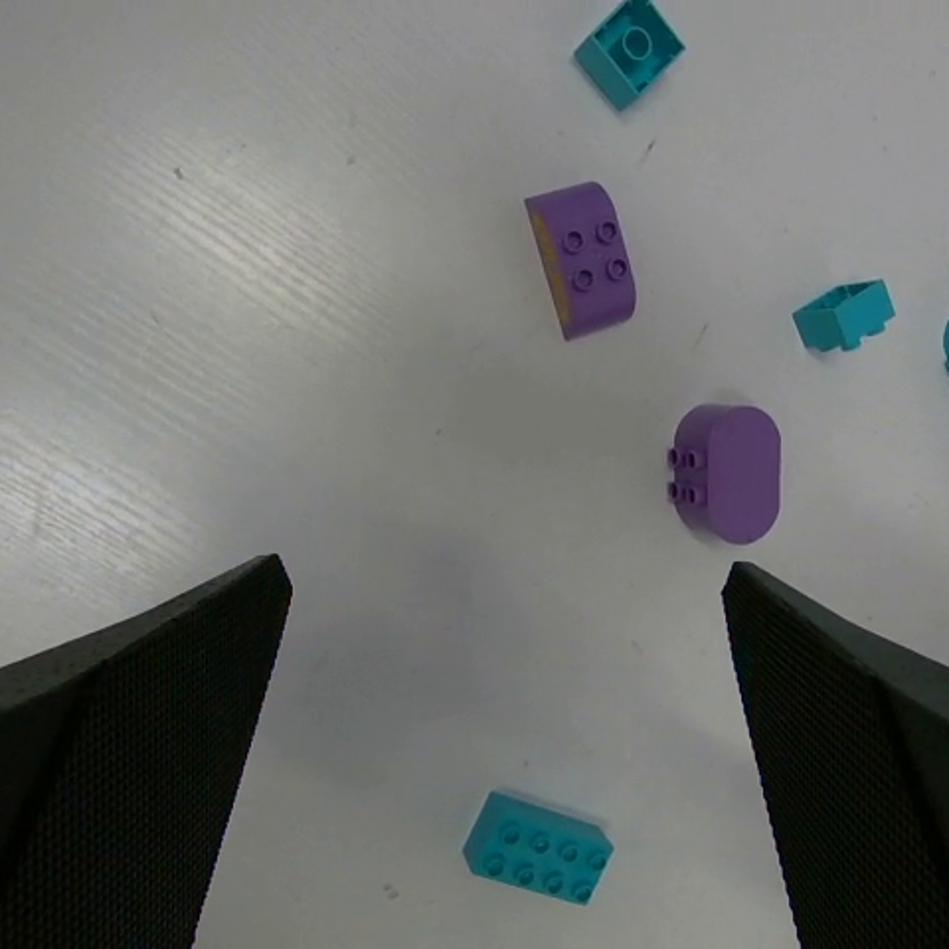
Query: If the small teal cube at <629, 48> were nudged away from the picture's centre line, which way would it travel, left or right?
Result: right
Query: If the image were mirrored left to right before planning, on which side, left or right, would the small teal cube at <629, 48> appear?
Result: left
